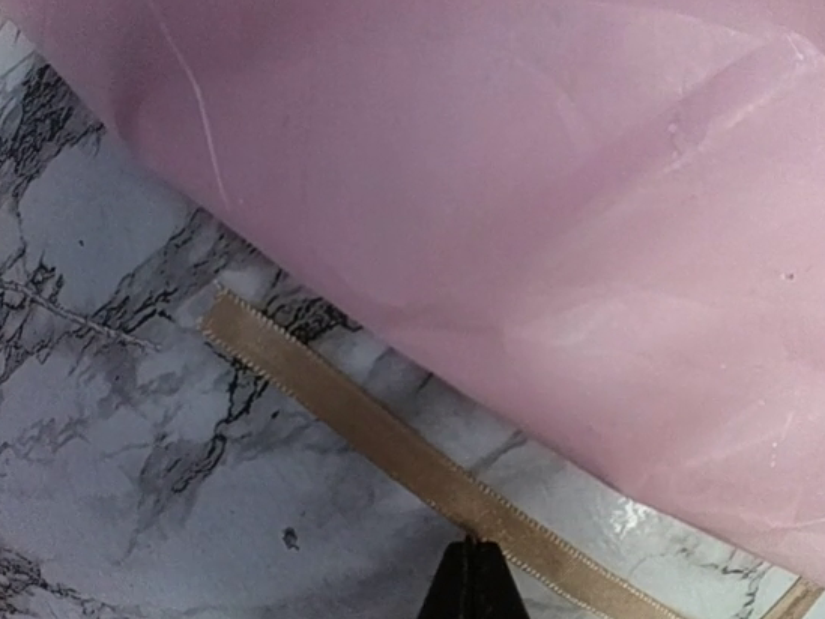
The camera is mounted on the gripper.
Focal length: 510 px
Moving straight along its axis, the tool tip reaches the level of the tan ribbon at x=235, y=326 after 2 centimetres.
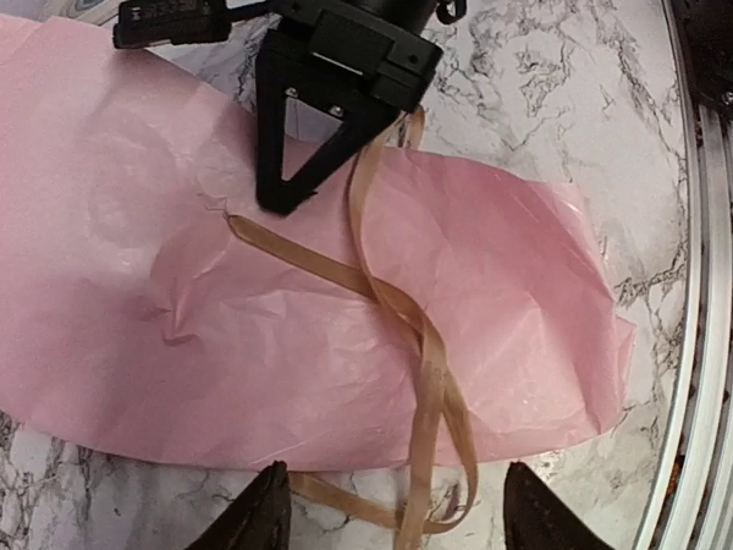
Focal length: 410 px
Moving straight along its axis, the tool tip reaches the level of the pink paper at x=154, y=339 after 8 centimetres.
